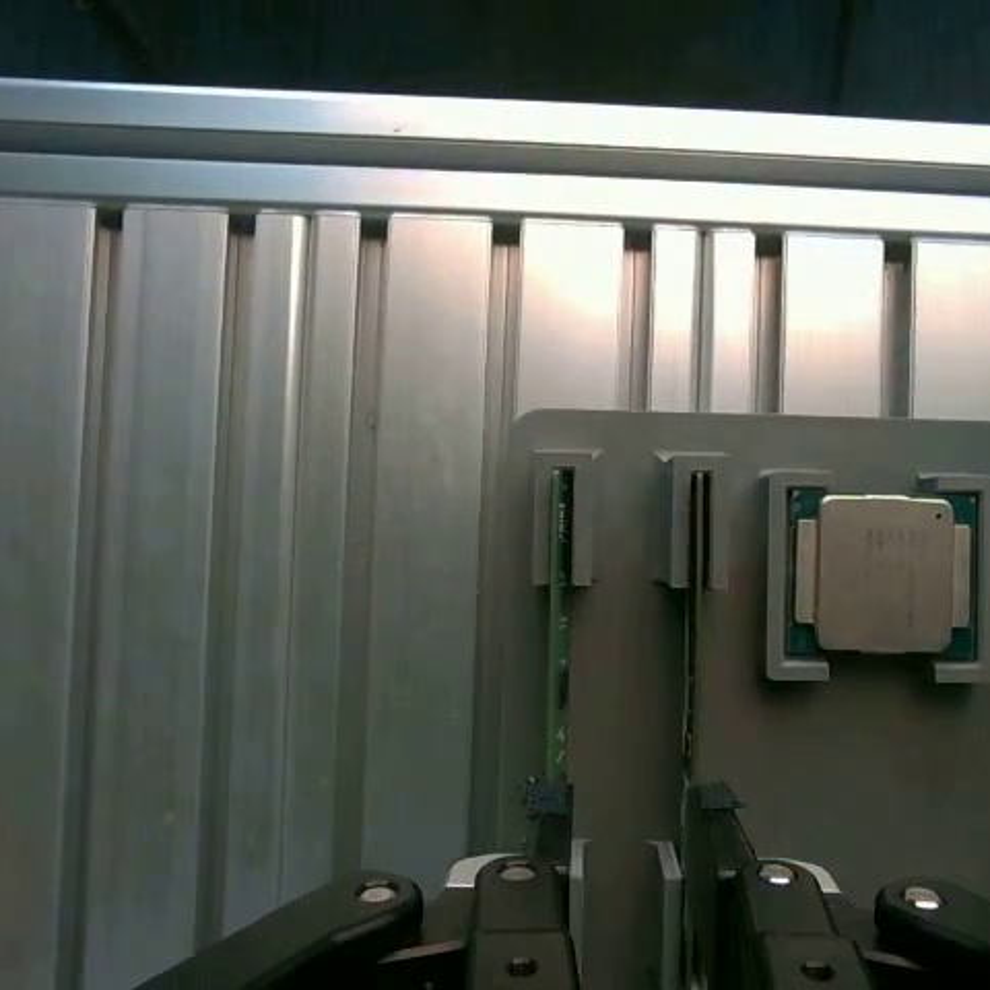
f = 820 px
the square silver processor span across - 4.0 cm.
distance camera to the square silver processor - 22.2 cm.
